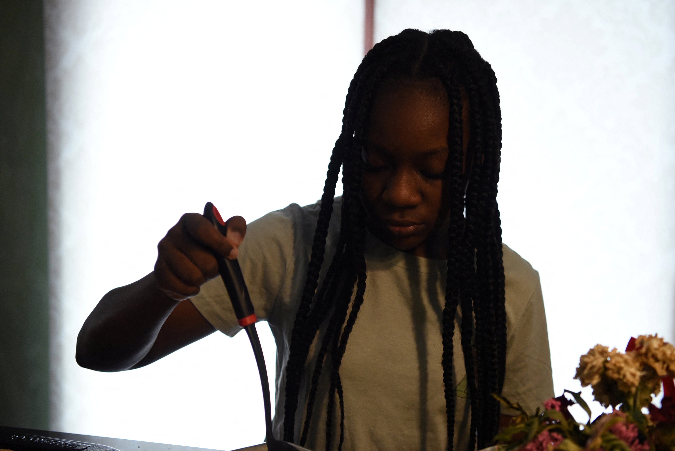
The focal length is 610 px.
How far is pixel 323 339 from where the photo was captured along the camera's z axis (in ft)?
3.41

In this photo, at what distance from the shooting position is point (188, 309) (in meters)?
1.01

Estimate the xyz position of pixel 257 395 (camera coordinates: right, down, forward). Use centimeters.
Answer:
(-30, 65, 232)

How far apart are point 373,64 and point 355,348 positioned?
1.58 ft

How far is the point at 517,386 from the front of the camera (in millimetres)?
1048

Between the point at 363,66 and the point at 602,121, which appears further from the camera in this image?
the point at 602,121

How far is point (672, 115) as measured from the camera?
6.76 ft

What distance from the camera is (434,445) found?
41.3 inches

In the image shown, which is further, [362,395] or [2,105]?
[2,105]

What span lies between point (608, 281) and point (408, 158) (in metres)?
1.50

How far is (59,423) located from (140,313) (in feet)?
6.13

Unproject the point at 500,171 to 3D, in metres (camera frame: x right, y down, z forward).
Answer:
(0.59, -0.19, 2.23)

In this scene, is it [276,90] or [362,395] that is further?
[276,90]

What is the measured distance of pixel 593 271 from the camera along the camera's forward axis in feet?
6.97

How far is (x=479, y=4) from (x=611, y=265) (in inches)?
40.1

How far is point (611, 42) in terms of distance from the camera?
209 cm

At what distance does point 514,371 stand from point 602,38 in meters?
1.49

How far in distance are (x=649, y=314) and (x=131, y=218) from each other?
75.6 inches

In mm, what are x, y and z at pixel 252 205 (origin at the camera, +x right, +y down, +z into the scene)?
(-316, -74, 2300)

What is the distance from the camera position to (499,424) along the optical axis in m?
1.03

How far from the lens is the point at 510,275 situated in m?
1.08
